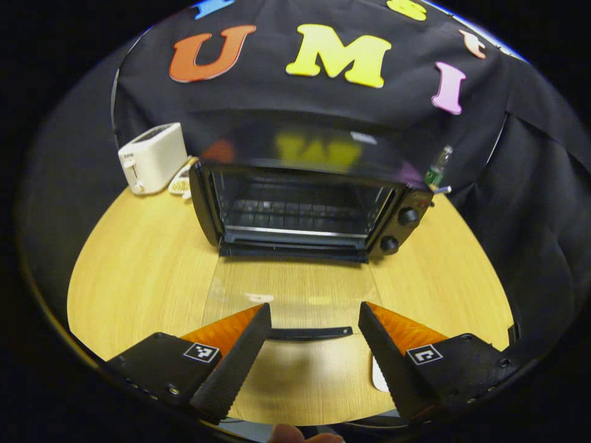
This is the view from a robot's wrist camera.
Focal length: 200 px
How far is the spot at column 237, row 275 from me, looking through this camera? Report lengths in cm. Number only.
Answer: 30.7
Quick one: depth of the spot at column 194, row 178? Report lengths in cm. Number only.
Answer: 21.2
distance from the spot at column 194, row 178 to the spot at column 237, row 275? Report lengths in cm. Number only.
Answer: 18.8
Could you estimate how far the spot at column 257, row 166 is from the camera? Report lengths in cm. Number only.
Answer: 20.8
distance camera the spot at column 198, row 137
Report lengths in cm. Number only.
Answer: 59.0
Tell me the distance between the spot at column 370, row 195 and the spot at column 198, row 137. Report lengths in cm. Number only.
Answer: 63.2
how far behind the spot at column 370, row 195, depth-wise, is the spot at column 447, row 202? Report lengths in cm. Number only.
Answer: 22.6
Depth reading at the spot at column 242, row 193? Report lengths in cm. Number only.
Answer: 36.0
